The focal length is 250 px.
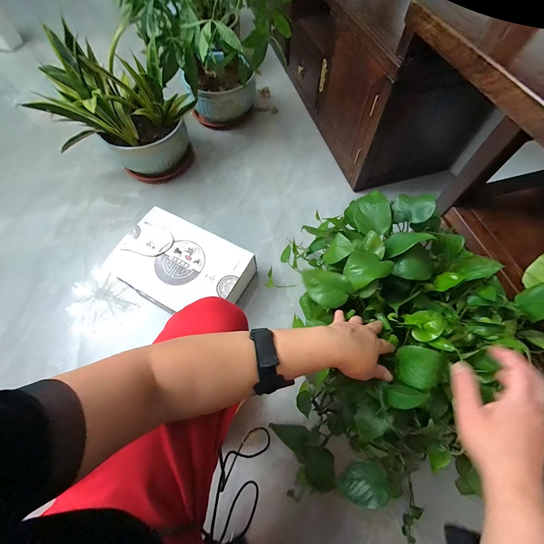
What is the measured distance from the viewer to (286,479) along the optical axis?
611mm

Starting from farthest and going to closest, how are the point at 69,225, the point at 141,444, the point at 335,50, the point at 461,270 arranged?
the point at 69,225
the point at 335,50
the point at 461,270
the point at 141,444

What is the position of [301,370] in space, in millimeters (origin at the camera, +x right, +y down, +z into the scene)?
(35, 117, 300)

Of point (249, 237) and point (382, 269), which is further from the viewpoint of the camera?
point (249, 237)

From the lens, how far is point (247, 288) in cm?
85.8

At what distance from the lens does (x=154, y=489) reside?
0.32 meters

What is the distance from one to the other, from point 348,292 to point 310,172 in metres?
0.79

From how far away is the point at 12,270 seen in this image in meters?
0.94

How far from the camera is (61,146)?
2.945 feet

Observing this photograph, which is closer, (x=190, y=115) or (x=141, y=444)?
(x=141, y=444)

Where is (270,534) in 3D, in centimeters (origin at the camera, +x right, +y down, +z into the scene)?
(-0.3, 58.0, 56.0)

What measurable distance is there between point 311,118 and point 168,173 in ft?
2.30

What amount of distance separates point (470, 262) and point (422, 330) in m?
0.17

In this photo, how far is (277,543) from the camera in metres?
0.56

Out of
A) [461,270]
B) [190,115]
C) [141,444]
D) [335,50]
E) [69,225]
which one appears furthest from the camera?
[190,115]

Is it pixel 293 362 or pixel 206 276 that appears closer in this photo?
pixel 293 362

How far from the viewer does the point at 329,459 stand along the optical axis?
1.693 ft

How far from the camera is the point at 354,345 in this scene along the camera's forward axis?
327 mm

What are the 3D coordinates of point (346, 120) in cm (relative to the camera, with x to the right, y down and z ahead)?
(27.7, -56.4, 93.8)

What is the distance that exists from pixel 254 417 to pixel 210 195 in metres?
0.81

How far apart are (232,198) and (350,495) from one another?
925 millimetres

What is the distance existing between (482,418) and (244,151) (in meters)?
1.15

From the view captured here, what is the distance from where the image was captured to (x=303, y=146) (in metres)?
1.12
